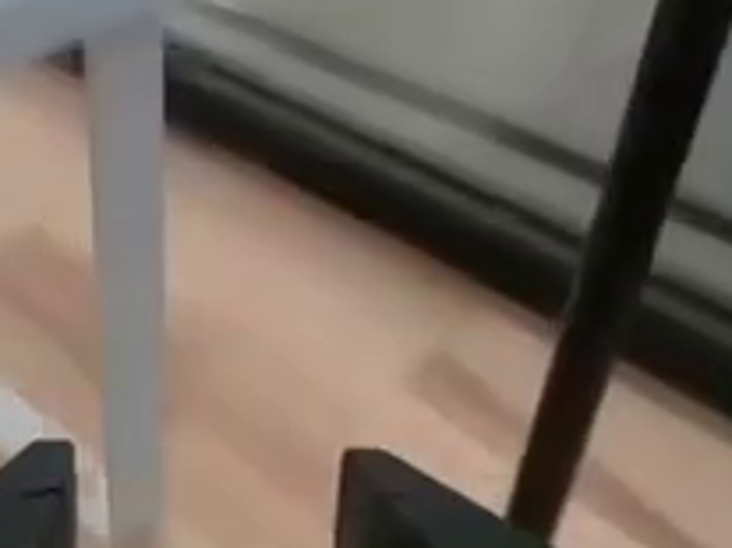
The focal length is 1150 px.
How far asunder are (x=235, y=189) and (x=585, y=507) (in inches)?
5.82

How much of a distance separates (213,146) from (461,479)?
0.16 meters

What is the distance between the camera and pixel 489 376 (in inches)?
12.02

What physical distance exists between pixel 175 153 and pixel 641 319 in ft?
0.50

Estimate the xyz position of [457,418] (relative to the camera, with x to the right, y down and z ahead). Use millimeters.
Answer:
(21, 35, 290)

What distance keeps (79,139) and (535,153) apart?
176.3 cm

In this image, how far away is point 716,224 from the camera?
1.97 m

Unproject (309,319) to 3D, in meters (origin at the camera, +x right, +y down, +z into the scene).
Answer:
(-0.016, 0.012, 0.315)

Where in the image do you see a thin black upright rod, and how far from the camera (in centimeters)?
(666, 76), 10.2 centimeters

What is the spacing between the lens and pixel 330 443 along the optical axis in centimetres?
27.8

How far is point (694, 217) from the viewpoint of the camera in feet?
6.51

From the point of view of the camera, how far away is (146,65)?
0.18 meters

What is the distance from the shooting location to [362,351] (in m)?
0.31

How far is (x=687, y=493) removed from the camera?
0.28 metres

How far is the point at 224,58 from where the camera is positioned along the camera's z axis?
38.7 centimetres
